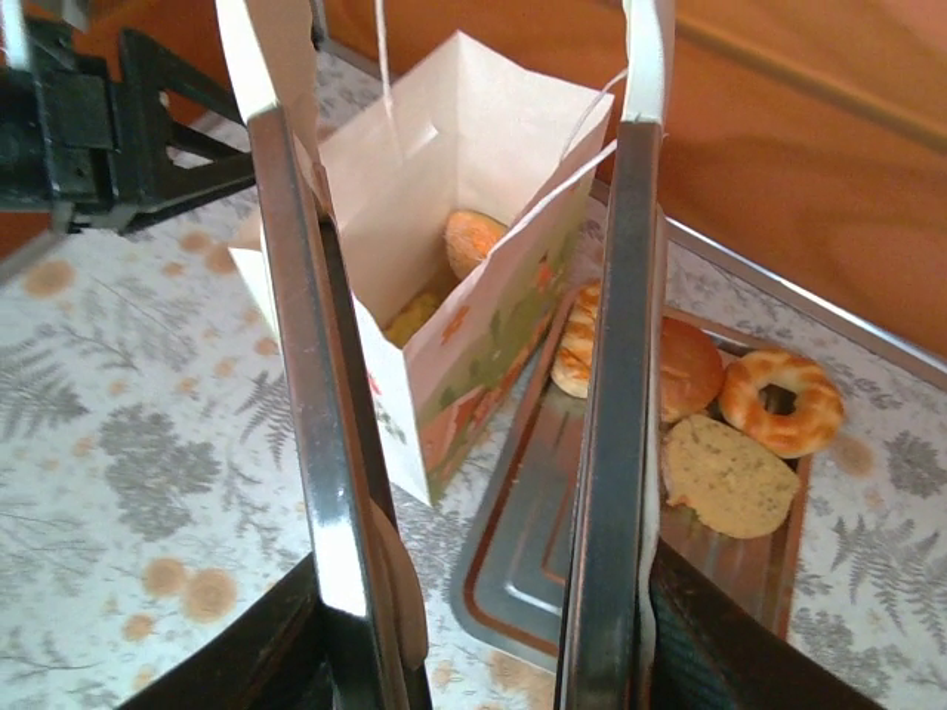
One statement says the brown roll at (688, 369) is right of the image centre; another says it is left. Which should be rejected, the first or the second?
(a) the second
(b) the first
a

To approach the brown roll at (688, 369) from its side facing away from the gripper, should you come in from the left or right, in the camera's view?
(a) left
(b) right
b

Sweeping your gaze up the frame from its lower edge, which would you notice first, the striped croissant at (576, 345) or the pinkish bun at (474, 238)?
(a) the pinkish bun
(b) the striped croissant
b

